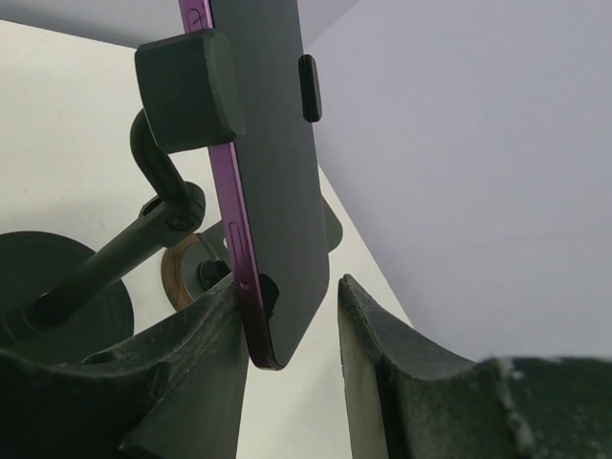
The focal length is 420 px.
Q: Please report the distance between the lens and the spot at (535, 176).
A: 60 centimeters
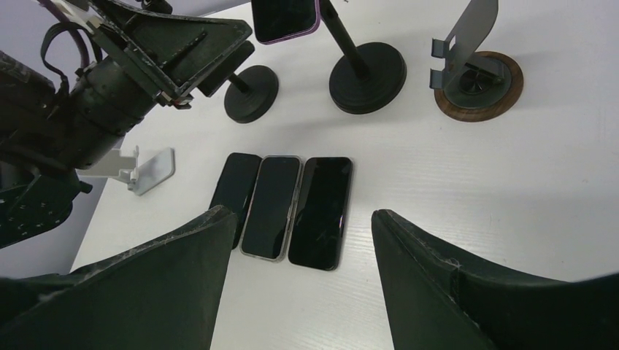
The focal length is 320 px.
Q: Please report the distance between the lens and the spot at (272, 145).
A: 50 centimeters
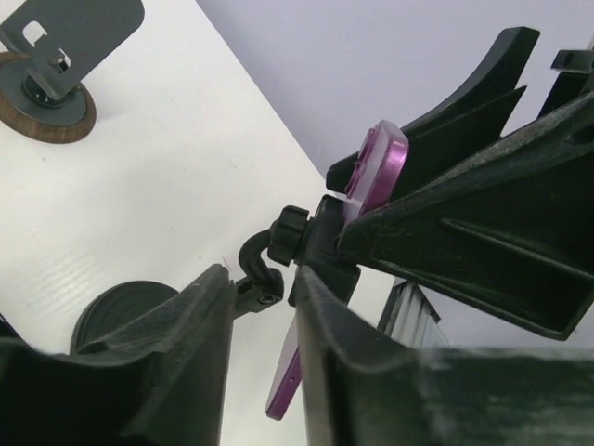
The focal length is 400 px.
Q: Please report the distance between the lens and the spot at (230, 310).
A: 13 centimeters
